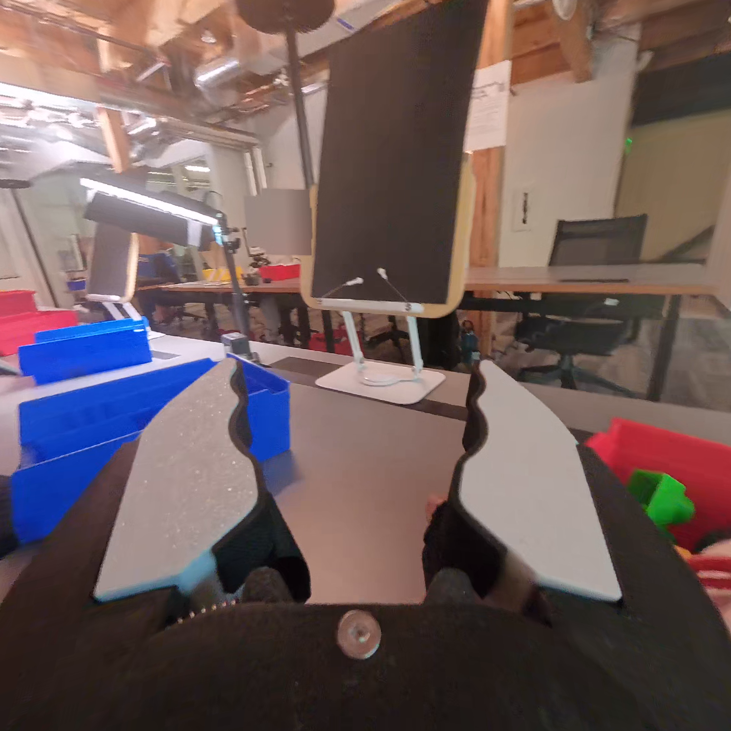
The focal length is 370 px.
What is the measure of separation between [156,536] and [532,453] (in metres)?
0.080

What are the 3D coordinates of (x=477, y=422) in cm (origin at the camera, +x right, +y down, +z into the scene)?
(3.0, 1.5, 9.6)

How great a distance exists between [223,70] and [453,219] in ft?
15.147

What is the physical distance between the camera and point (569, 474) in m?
0.079

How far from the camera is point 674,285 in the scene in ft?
4.441

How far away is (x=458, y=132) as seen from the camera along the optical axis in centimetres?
55.2

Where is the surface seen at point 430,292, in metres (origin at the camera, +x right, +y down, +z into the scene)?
(0.103, -0.113, 0.588)

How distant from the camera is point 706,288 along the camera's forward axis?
129.8 cm

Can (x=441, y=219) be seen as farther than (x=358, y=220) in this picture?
No

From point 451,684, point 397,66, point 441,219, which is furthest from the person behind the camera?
point 397,66

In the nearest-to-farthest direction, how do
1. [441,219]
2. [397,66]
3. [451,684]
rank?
[451,684]
[441,219]
[397,66]

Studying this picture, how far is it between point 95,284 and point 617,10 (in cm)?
641.6

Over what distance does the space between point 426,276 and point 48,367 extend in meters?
0.952

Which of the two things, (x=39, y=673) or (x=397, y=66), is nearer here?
(x=39, y=673)

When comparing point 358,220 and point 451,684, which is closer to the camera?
point 451,684

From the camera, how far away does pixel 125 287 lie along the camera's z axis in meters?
1.186

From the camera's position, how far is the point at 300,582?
0.301 m

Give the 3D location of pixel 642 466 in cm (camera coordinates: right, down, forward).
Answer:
(24.3, 8.9, 32.0)

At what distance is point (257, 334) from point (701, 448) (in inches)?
132.50

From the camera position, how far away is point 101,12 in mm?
3993

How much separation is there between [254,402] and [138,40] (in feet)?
17.965

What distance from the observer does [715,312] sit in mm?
3780

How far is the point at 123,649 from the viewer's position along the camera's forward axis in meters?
0.049
